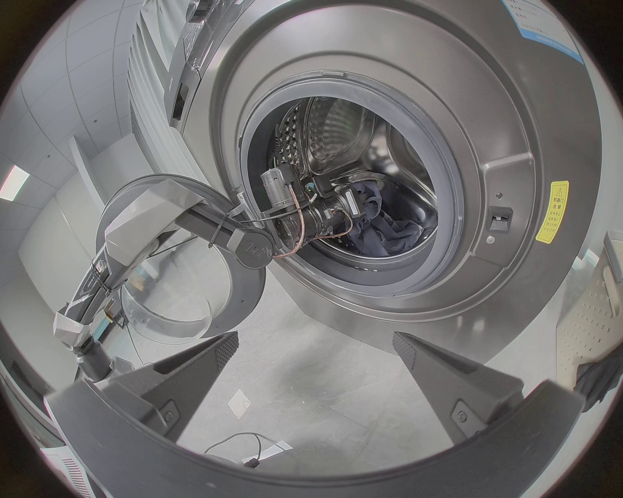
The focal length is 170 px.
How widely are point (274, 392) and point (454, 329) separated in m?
0.570

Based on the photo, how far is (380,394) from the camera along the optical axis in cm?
35.5

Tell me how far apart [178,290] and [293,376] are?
45.5 cm

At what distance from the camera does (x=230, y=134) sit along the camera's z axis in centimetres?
21.3

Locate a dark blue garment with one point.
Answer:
[389,233]

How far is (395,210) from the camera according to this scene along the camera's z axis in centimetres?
45.6

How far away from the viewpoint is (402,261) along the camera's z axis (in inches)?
10.62

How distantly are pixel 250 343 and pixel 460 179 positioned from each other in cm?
84.1

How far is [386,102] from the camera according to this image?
0.092 m

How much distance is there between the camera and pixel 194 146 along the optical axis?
10.93 inches

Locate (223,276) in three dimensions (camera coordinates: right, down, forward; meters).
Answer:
(-0.208, 0.065, 0.366)

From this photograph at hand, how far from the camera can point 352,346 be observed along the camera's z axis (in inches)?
19.92

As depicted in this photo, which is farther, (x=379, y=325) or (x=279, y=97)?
(x=379, y=325)

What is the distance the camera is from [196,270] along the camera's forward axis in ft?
1.085

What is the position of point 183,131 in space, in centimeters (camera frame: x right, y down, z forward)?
(-28.0, -25.5, 26.1)

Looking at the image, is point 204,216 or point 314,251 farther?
point 314,251

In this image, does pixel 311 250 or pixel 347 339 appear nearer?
pixel 311 250

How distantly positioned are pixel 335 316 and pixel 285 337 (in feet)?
0.968
